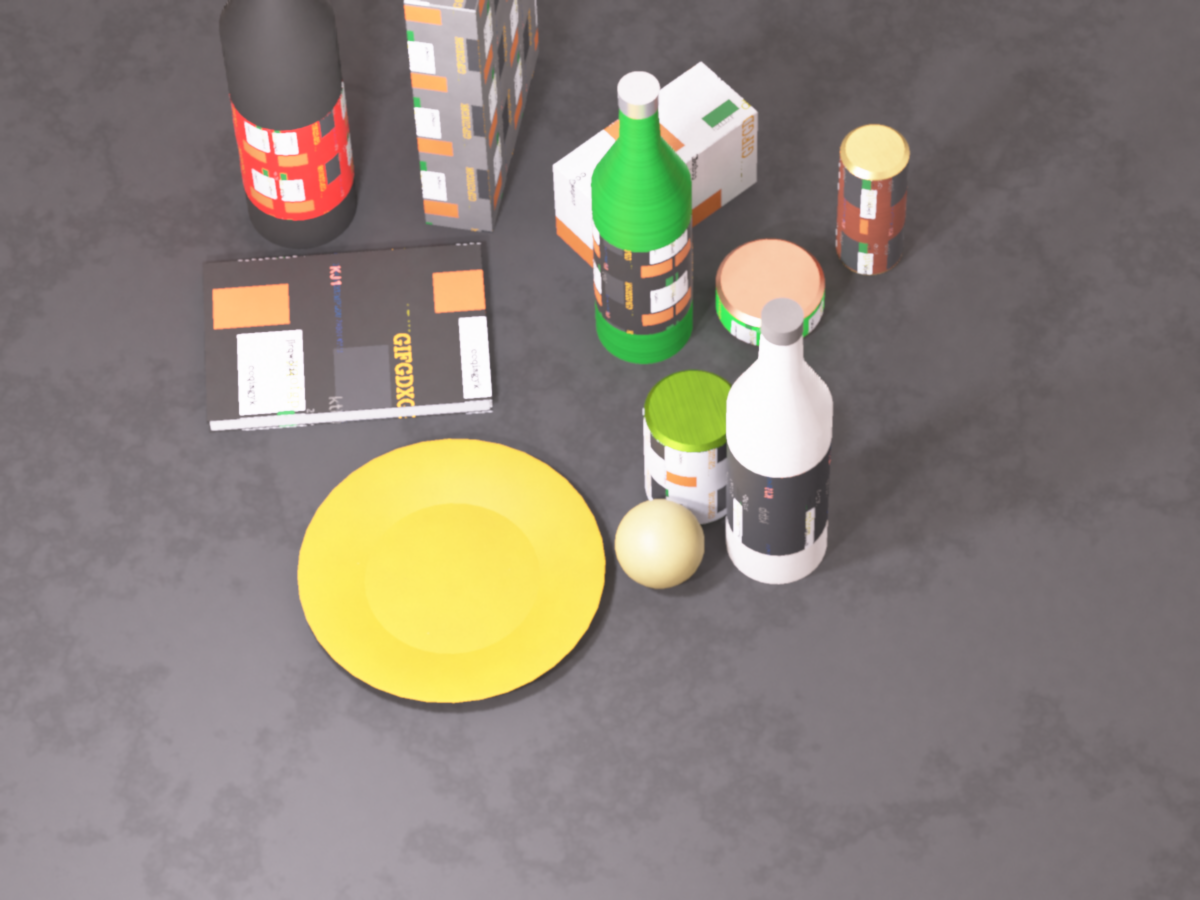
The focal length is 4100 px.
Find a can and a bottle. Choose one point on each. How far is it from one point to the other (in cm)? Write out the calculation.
Can: pixel (872, 199), depth ≈ 315.4 cm
Bottle: pixel (778, 455), depth ≈ 294.1 cm
Gap across the image ≈ 21.3 cm
Depth gap = 315.4 - 294.1 = 21.3 cm
Total distance = √(gap across the image² + depth gap²) = √(21.3² + 21.3²) = 30.1 cm
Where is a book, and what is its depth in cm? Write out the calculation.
Position in the image: (345, 338)
Opposite edges: (205, 348), (485, 327)
Apparent span = √((485 - 205)² + (348 - 327)²) = 281 px
Physical span ≈ 21.9 cm
Depth = focal length × physical span / apparent span = 4100 × 21.9 / 281 = 319.5 cm
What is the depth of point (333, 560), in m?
3.097
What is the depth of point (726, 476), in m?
3.075
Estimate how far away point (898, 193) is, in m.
3.160
